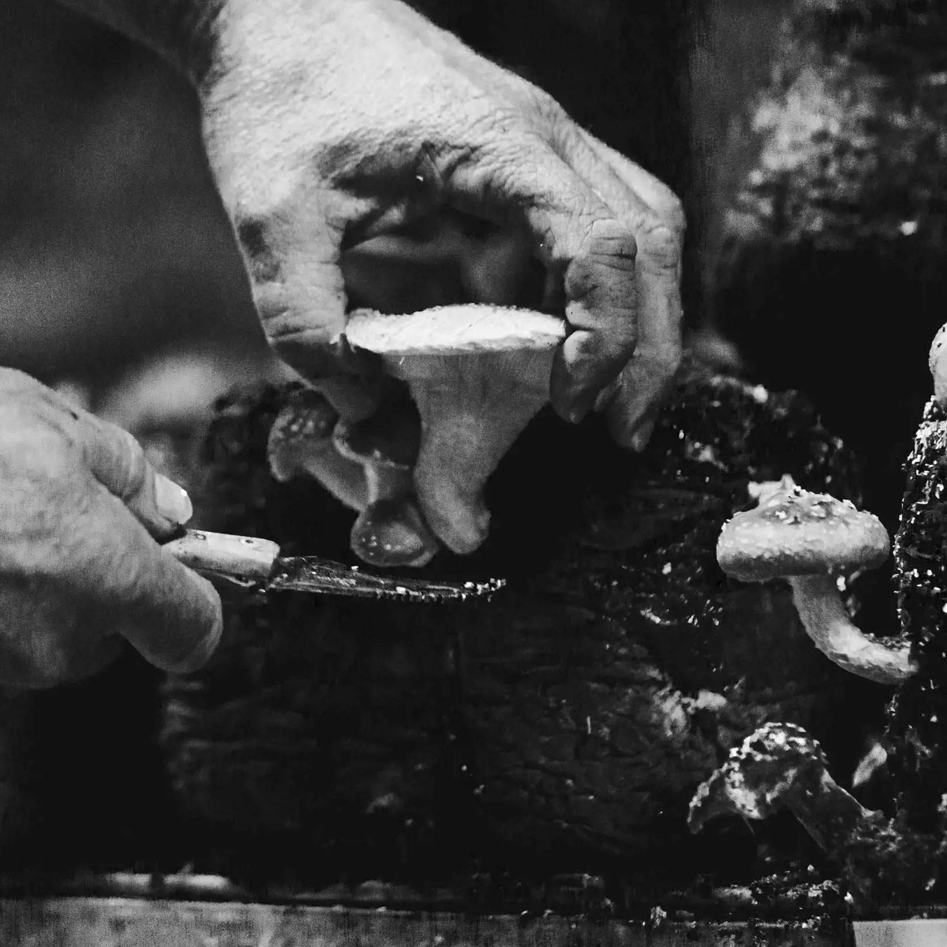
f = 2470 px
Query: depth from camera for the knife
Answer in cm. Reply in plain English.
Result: The distance from the camera to the knife is 72.9 centimeters.
